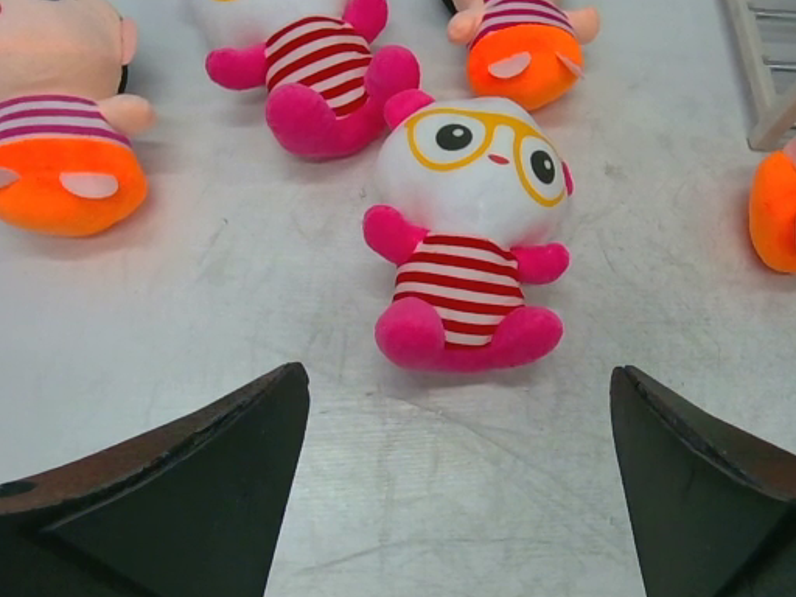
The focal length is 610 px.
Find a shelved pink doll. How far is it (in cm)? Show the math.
Position in the image: (289, 5)
Endpoints: (206, 70), (385, 3)
Apparent size = √((385 − 206)² + (70 − 3)²) = 191 px
True size ≈ 13.3 cm
Depth = focal length × true size / apparent size = 610 × 13.3 / 191 = 42.5 cm
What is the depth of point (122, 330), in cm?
38.5
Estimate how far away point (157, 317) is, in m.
0.39
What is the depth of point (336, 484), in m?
0.37
